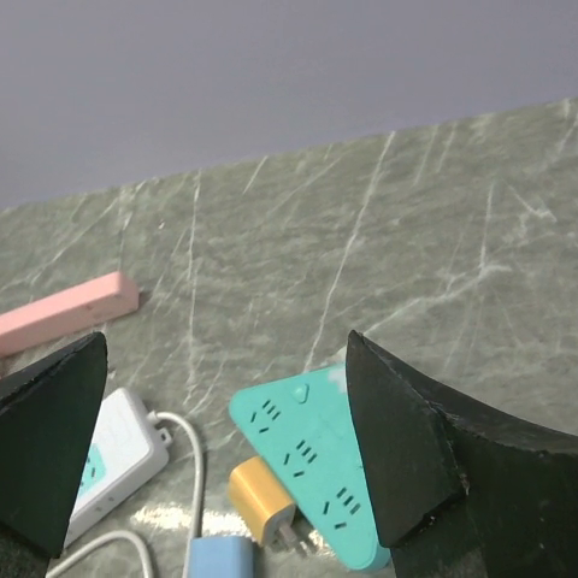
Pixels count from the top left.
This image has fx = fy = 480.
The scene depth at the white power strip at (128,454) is 15 inches.
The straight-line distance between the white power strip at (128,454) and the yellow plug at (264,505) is 5 inches.
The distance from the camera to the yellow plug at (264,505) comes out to 12 inches.
